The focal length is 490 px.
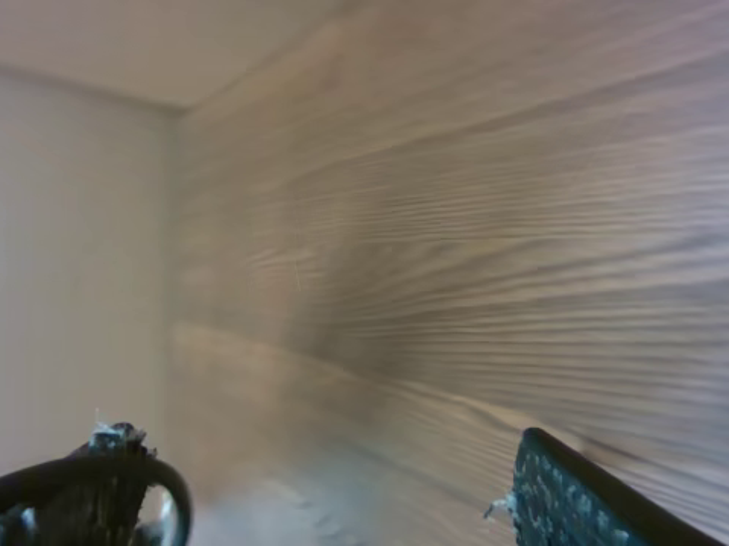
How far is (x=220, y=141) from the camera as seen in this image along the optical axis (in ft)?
2.474

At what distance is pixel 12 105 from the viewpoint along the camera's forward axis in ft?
2.457

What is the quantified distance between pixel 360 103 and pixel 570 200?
24.9cm

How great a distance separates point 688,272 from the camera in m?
0.272

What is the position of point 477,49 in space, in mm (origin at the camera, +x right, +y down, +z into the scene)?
(87, -174, 384)

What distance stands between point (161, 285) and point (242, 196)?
32.4 cm

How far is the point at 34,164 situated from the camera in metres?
0.770

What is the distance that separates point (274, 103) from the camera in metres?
0.628

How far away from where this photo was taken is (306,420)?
552mm

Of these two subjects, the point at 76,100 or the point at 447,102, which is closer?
the point at 447,102

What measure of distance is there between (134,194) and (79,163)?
10.1cm

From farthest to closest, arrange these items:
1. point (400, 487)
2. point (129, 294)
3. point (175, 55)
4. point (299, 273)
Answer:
point (129, 294)
point (175, 55)
point (299, 273)
point (400, 487)

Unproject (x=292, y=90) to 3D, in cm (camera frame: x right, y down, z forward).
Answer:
(-8.8, -22.3, 59.5)

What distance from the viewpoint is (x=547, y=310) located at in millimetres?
334

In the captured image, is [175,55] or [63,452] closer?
[175,55]

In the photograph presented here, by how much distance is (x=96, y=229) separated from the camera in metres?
0.831

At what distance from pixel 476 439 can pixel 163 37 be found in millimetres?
586

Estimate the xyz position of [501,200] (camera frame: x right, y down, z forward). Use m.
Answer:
(0.100, -0.052, 0.363)

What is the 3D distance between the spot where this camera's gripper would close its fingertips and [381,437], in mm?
379

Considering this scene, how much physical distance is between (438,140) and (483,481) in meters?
0.270

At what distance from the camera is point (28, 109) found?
0.762 metres

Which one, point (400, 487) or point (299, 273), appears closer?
point (400, 487)

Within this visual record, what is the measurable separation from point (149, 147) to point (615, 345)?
0.845m

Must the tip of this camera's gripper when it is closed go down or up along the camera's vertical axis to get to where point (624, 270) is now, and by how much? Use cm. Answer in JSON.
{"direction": "up", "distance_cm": 3.6}

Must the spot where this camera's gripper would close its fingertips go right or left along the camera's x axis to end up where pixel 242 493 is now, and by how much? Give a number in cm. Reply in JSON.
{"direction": "left", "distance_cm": 16.4}

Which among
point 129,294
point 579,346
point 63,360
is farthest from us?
point 129,294

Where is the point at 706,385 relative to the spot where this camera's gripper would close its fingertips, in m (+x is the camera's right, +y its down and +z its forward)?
(0.184, 0.025, 0.170)
